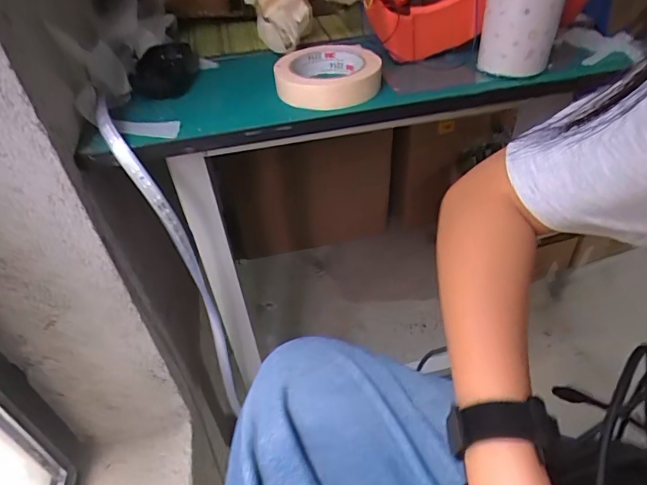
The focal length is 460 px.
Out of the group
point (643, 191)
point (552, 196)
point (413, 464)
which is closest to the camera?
point (643, 191)

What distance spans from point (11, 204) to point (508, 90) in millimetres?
488

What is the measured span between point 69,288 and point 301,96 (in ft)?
1.021

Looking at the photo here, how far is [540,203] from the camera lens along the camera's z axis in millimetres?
286

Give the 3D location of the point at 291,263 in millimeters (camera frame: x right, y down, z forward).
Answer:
(-87, 57, 1257)

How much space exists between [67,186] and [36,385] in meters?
0.295

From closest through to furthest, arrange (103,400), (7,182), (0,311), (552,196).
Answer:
(552,196)
(7,182)
(0,311)
(103,400)

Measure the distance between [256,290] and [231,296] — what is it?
501 mm

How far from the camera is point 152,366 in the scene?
0.582m

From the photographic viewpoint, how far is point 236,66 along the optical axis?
536 millimetres

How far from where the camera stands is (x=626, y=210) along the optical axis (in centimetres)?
26.6

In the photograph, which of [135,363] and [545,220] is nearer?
[545,220]

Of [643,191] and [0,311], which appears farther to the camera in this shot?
[0,311]

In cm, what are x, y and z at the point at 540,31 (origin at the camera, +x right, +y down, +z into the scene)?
(21.0, -20.4, 44.4)

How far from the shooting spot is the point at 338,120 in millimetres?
455

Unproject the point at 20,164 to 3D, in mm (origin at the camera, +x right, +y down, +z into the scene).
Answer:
(-255, -66, 388)

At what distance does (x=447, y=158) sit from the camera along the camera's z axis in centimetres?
134.4

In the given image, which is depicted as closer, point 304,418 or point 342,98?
point 304,418

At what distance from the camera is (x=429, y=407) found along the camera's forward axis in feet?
1.214

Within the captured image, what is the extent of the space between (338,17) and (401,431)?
57.0cm

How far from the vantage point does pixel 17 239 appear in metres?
0.431

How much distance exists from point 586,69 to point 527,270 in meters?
0.300

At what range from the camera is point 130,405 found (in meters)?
0.619
